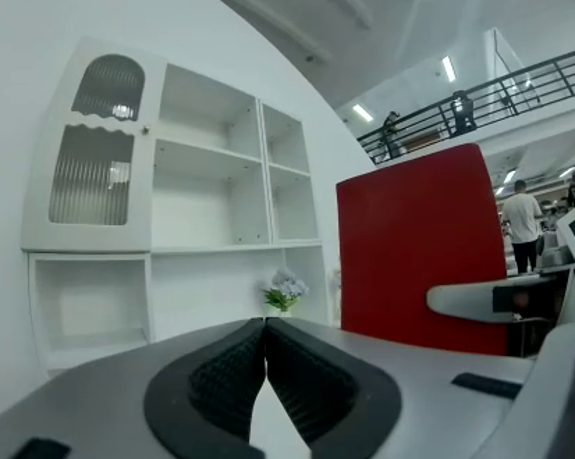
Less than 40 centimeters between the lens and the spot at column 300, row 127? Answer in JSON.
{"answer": false}
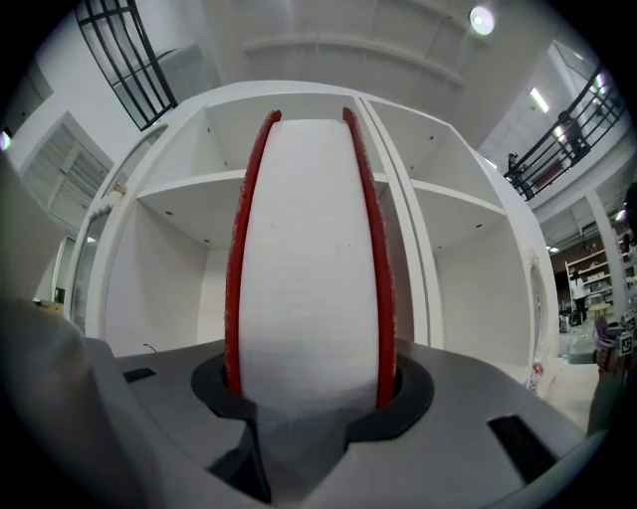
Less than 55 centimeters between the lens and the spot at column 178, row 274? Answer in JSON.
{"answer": true}
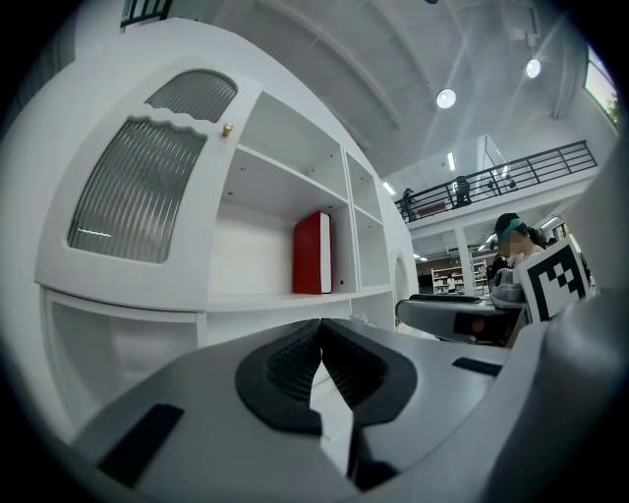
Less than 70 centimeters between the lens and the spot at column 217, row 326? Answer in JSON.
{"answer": true}
